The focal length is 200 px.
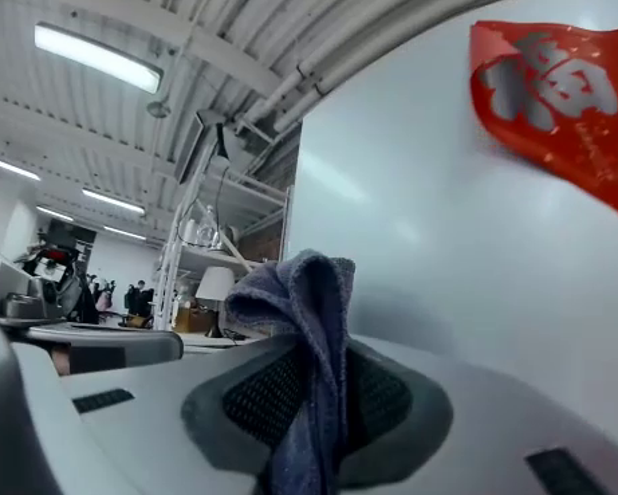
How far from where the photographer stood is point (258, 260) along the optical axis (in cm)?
165.6

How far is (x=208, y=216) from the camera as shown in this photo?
0.953 m

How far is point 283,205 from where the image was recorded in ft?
4.345

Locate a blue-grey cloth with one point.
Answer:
[326, 393]

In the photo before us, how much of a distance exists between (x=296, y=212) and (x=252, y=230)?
1.645 metres

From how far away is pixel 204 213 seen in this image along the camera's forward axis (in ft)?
3.079

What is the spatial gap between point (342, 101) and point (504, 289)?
0.253 m

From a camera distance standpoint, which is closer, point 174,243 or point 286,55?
point 174,243

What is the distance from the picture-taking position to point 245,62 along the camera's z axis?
1.124 meters

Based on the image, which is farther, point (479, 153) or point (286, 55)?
point (286, 55)

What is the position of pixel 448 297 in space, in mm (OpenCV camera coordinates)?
(77, 29, 97)

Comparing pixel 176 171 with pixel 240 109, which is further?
pixel 176 171

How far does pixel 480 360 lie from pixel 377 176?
0.468 feet

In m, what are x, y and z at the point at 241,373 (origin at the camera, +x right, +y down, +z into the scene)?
(-0.025, 0.046, 0.067)

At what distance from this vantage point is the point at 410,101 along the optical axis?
0.139 metres

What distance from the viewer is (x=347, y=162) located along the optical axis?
0.182 meters

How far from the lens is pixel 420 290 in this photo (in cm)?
11.0

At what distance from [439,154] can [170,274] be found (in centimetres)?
98.2
